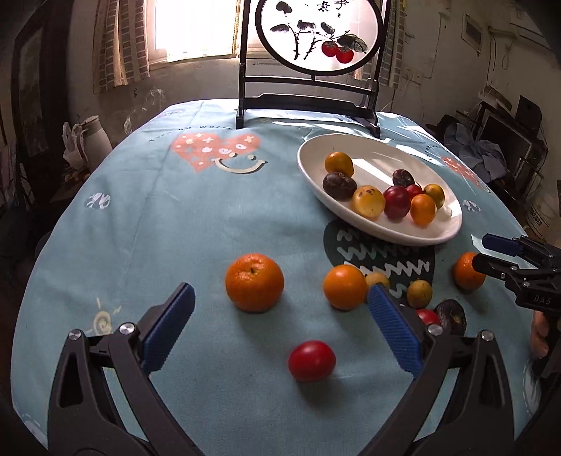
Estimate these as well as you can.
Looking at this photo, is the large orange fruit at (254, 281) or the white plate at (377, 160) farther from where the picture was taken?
white plate
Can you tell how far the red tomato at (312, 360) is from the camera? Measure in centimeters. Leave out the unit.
11
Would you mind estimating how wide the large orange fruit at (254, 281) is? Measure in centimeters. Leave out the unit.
4
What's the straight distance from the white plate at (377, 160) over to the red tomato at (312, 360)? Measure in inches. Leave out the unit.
14
